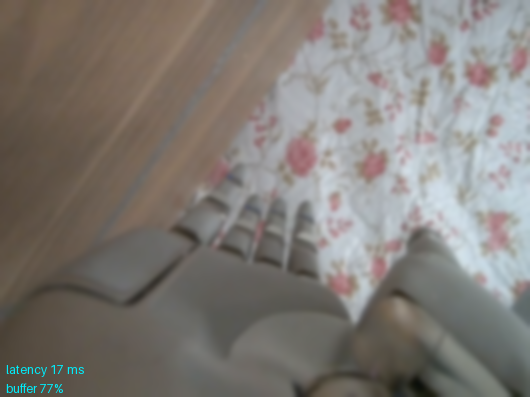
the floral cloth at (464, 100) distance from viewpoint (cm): 55.0
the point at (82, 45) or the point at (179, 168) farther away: point at (179, 168)
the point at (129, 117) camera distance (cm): 23.9
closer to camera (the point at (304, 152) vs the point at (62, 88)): point at (62, 88)
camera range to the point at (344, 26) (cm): 55.4
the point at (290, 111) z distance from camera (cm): 56.8
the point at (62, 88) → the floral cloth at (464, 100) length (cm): 73.4
